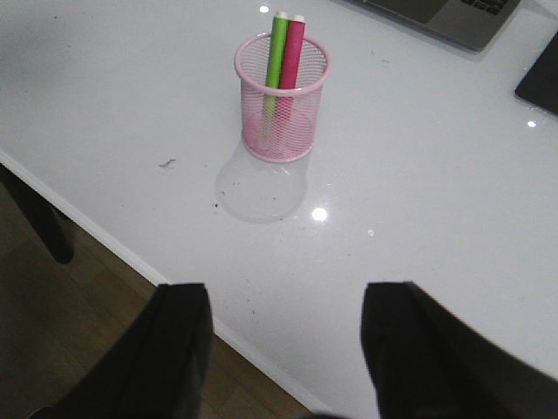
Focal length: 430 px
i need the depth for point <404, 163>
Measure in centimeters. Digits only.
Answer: 46
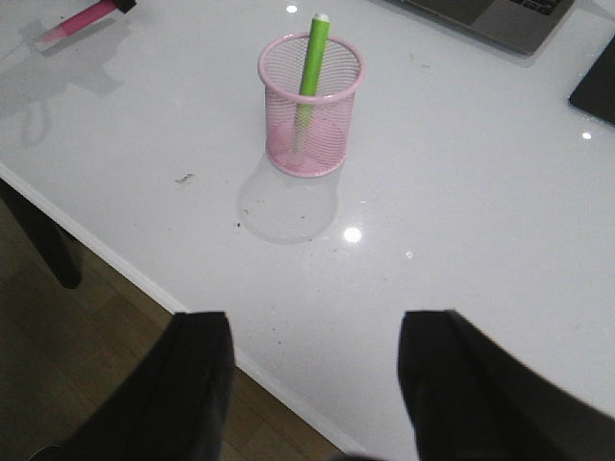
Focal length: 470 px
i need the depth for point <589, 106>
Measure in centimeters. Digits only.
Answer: 52
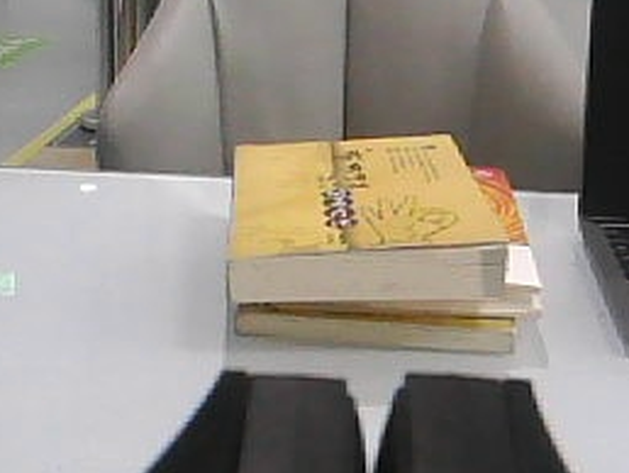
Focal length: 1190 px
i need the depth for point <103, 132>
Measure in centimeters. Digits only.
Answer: 109
